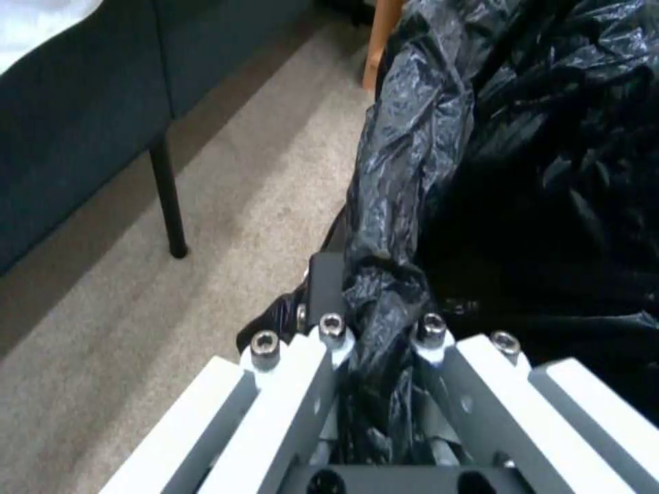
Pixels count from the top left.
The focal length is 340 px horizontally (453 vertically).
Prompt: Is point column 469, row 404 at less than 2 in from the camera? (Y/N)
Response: N

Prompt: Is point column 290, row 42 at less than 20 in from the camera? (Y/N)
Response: N

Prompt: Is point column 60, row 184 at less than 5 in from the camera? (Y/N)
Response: N

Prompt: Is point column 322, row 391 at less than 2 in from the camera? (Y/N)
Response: N

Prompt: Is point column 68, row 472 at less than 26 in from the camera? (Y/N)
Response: Y

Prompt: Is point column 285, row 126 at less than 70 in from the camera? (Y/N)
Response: Y

